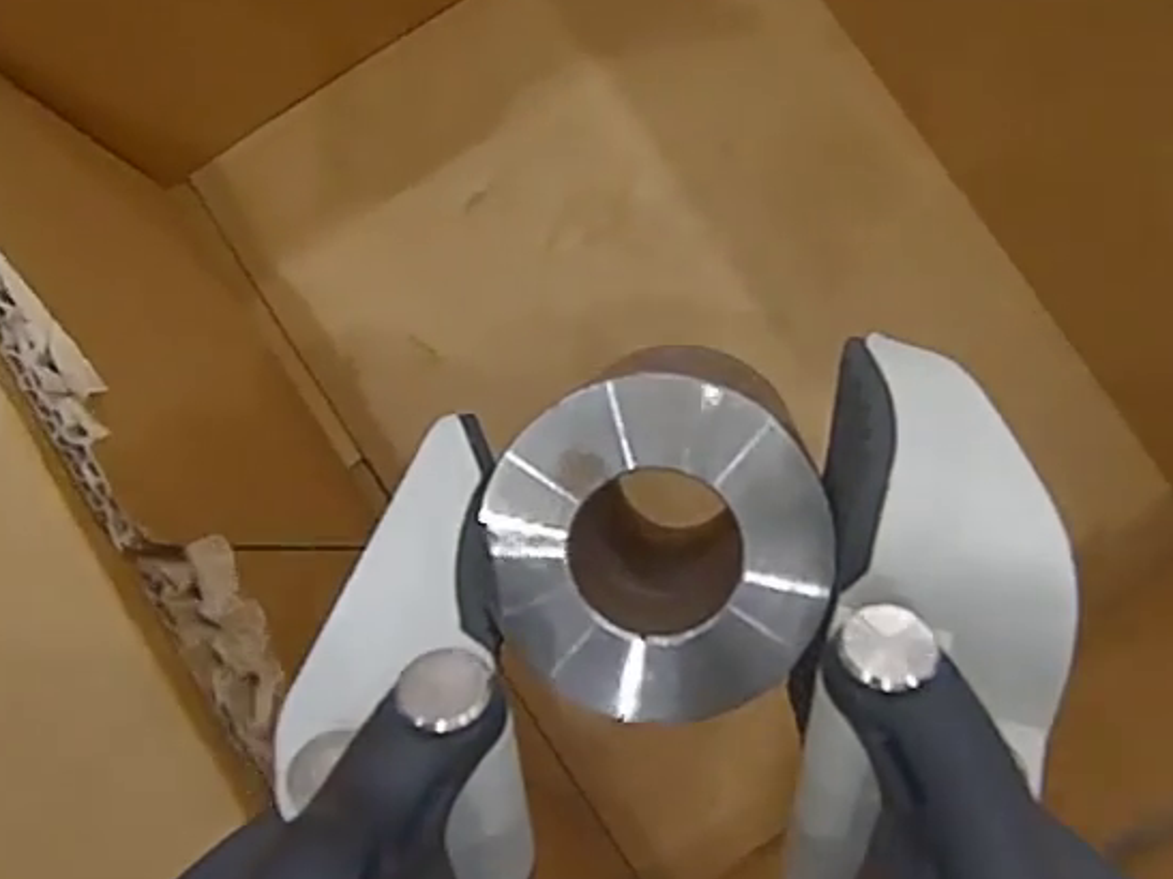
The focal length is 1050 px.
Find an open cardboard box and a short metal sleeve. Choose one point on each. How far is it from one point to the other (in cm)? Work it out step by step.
Open cardboard box: pixel (985, 103), depth ~ 30.8 cm
Short metal sleeve: pixel (558, 511), depth ~ 11.7 cm
Offset across the image ~ 14.0 cm
Depth offset = 30.8 - 11.7 = 19.1 cm
Straight-line distance = sqrt(offset across the image**2 + depth offset**2) = sqrt(14.0**2 + 19.1**2) = 23.7 cm
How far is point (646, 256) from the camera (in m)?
0.35
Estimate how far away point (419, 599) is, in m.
0.11
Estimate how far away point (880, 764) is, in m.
0.09
